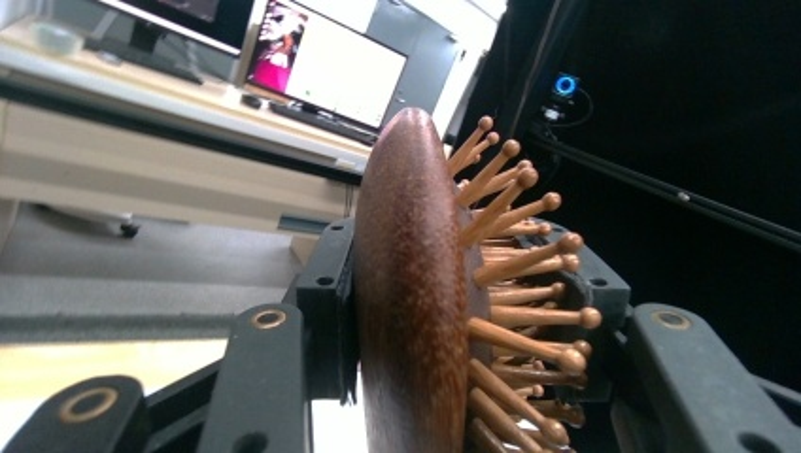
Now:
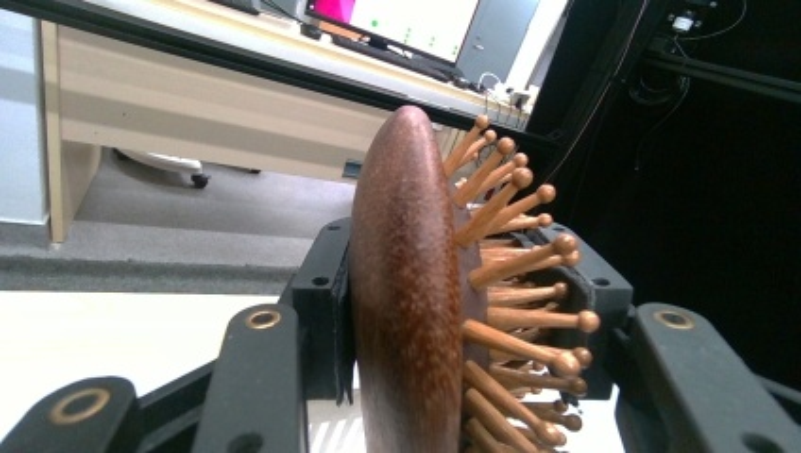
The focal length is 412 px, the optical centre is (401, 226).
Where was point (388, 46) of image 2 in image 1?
[319, 111]
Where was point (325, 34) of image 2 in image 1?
[263, 102]
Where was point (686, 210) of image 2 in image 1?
hidden
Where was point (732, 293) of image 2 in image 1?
hidden
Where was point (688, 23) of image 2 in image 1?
[555, 114]
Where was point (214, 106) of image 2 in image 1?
[158, 166]
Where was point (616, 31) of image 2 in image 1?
[505, 116]
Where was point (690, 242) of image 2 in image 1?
hidden
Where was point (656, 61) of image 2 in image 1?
[535, 140]
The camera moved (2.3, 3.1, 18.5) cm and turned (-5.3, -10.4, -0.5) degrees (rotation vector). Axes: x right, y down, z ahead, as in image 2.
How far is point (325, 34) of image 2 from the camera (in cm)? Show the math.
Same point in image 1: (263, 102)
Lens distortion: small
Corrected for the turn = (263, 102) rotated by (5.3, 10.4, 0.5) degrees = (340, 65)
Shift in y = 65 − 34 = 31 px
Pixels from centre = 65 − 226 = -161 px
Depth = (focal length × move down − pixels from centre × move ahead) ÷ shift = (412 × 3.1 − (-161) × 18.5) ÷ 31 = (1277.2 − (-2978.5)) ÷ 31 = 4255.7 ÷ 31 = 137.3 cm
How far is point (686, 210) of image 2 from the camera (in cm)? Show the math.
Same point in image 1: hidden, so can't triangulate
Depth by eye ≈ 115.8 cm
